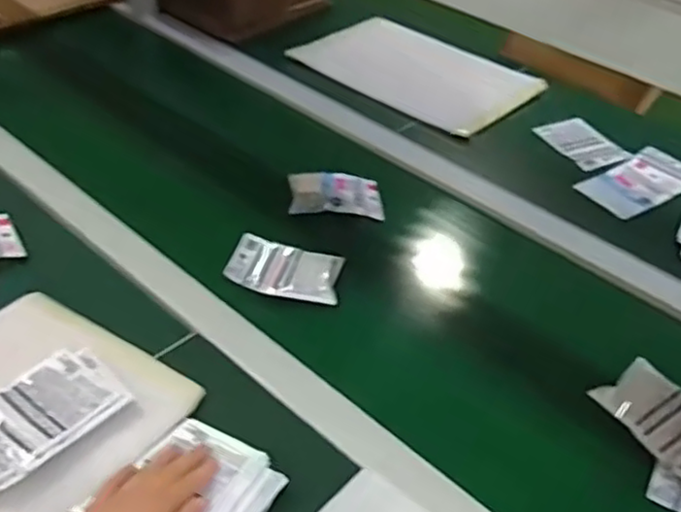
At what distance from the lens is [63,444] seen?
1.991 feet

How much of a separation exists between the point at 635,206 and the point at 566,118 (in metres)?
0.270

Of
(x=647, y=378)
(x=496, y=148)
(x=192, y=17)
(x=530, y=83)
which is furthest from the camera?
(x=192, y=17)

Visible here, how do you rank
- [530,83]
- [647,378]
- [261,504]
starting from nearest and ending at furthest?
[261,504] < [647,378] < [530,83]

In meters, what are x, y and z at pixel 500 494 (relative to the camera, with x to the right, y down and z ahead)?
(0.197, 0.293, 0.787)

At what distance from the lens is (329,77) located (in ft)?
4.160

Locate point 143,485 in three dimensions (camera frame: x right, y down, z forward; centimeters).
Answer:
(-16.6, 19.4, 54.8)

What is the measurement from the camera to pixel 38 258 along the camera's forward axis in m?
0.839

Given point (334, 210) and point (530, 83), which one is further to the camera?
point (530, 83)

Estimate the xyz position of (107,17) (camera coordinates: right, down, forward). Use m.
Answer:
(-0.453, -0.453, 1.398)

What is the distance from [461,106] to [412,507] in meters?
0.797

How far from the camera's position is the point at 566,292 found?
0.823 metres

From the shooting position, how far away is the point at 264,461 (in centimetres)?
59.8

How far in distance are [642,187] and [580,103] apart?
29.1 cm

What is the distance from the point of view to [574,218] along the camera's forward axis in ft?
3.152

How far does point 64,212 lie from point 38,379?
0.544m

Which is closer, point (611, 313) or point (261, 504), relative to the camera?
point (261, 504)

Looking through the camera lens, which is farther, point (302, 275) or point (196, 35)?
point (196, 35)

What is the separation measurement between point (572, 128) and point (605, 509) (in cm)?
64.3

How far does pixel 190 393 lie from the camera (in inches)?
26.70

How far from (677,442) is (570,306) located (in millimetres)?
213

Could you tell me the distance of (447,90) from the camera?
1.213 metres

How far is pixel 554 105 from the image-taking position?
1.216 meters
